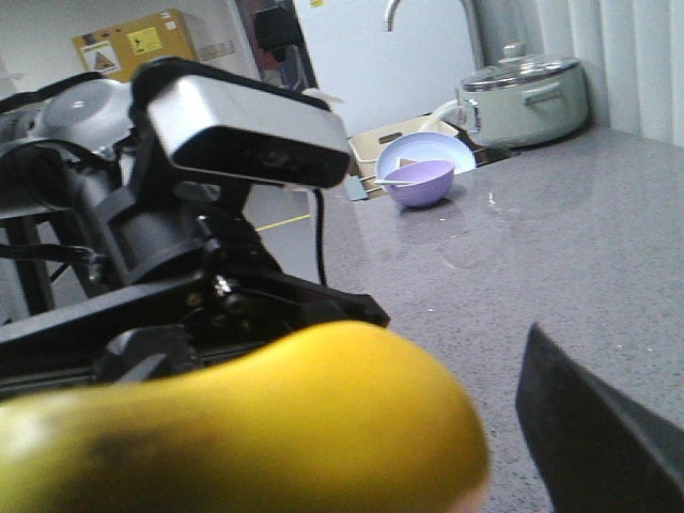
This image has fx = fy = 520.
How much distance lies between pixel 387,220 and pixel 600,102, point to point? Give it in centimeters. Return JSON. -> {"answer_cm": 51.7}
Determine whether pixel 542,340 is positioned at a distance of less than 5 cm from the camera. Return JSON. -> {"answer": false}
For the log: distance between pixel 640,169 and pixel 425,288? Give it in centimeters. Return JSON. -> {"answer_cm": 44.0}
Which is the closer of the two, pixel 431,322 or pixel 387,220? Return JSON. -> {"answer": "pixel 431,322"}
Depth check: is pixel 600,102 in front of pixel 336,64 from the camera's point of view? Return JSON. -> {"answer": true}
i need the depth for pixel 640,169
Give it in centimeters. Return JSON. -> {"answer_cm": 84.2}
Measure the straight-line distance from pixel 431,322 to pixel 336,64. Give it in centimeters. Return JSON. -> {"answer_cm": 118.4}
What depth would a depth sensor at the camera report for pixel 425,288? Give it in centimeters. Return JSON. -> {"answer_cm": 67.2}
